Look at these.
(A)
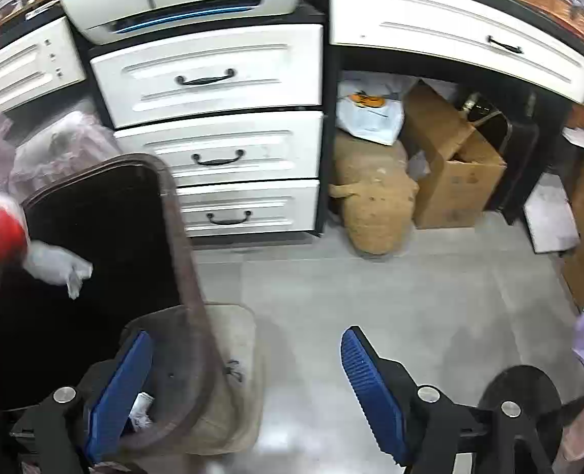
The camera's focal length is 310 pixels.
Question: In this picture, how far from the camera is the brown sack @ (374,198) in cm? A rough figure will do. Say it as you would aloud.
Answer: Seventy-five centimetres.

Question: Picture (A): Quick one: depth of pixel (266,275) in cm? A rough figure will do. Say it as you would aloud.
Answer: Eighty-three centimetres.

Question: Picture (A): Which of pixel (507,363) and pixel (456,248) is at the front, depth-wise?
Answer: Pixel (507,363).

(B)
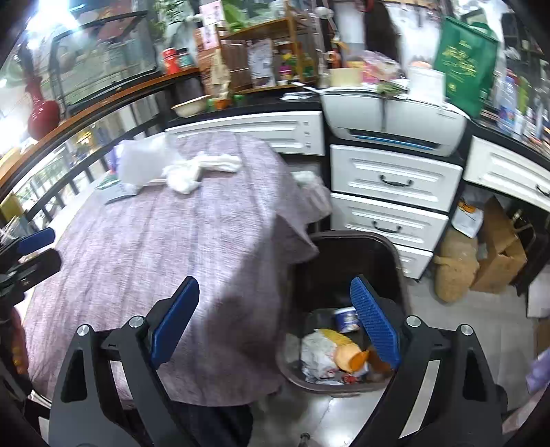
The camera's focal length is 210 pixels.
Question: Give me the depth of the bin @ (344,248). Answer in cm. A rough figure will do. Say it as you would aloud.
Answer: Forty-two centimetres.

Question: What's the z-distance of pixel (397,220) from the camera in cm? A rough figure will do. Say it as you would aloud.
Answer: Sixty-four centimetres.

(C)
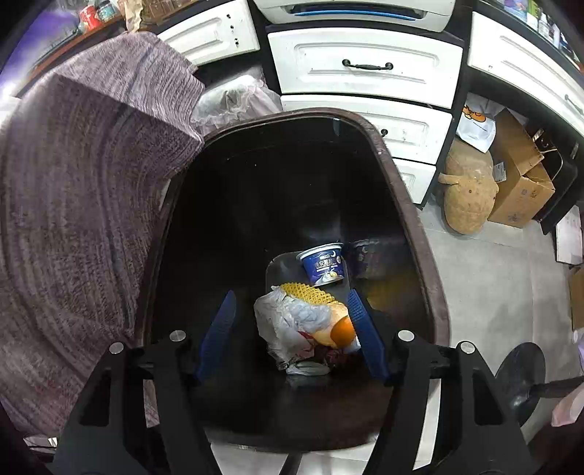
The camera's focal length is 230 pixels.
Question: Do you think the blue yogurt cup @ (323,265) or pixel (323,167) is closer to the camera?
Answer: Pixel (323,167).

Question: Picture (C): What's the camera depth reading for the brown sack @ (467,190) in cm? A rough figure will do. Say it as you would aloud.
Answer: Fifty-two centimetres.

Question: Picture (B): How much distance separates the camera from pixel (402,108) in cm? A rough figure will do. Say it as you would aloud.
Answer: Thirty-nine centimetres.

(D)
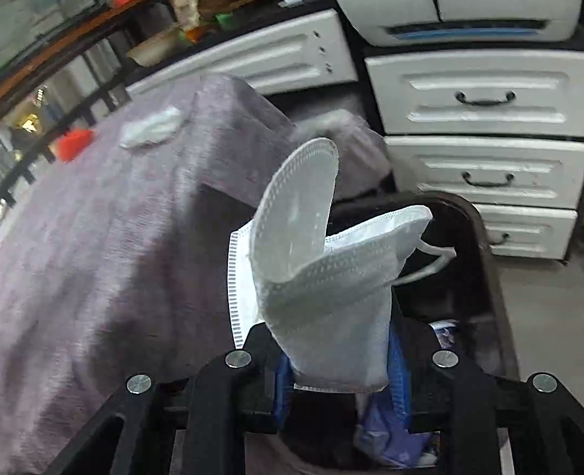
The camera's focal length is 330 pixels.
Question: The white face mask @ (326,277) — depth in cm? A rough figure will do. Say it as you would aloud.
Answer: Nine centimetres.

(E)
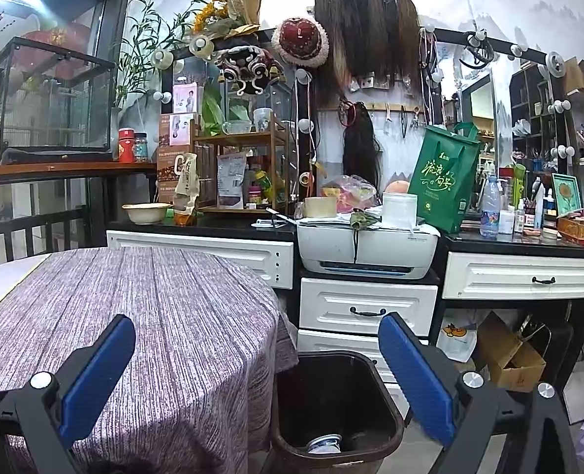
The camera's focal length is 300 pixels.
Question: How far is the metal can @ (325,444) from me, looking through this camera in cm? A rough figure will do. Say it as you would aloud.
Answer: Fifty-eight centimetres.

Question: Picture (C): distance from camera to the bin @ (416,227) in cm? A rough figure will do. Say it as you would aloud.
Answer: Thirteen centimetres.

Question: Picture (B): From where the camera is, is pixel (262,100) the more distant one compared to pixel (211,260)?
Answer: Yes.

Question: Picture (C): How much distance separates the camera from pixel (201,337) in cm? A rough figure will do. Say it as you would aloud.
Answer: Eight centimetres.

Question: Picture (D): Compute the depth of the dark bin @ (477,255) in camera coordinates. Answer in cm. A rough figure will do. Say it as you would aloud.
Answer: Twenty-nine centimetres.

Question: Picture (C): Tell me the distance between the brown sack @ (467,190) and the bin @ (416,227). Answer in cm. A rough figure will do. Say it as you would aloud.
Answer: Sixty-one centimetres.

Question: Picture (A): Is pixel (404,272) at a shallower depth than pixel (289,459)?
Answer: No.

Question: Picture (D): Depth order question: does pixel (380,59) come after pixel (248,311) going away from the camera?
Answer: Yes.

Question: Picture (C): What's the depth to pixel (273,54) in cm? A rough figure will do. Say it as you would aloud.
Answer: Thirty-nine centimetres.

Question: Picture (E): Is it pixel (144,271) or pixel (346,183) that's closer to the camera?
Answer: Pixel (144,271).

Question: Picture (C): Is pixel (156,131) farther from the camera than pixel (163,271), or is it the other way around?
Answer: Pixel (163,271).

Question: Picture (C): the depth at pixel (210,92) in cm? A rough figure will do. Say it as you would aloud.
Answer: Forty-nine centimetres.

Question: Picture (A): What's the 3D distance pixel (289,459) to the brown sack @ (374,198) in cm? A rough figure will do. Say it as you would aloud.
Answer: Sixty-three centimetres.

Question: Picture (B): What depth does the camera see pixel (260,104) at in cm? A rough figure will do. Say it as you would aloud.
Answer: Sixty-three centimetres.

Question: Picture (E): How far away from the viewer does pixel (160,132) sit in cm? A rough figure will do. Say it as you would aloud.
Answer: One hundred twenty-four centimetres.

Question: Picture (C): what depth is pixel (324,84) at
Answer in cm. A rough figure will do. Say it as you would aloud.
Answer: Forty-four centimetres.

